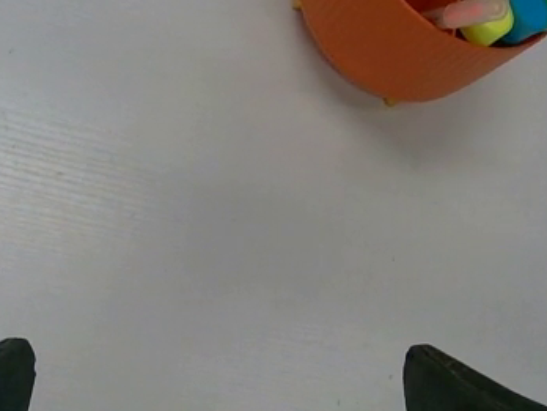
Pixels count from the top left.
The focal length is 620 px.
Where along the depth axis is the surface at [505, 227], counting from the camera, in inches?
It's 17.4 in away.
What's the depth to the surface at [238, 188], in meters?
Somewhere near 0.373 m.
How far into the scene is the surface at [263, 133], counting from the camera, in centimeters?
It's roughly 39.0 cm from the lens.
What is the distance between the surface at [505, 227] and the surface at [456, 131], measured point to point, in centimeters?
It comes to 7.6 cm.
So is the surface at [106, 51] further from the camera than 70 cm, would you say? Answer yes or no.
No
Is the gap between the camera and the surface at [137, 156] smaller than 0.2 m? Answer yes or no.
No
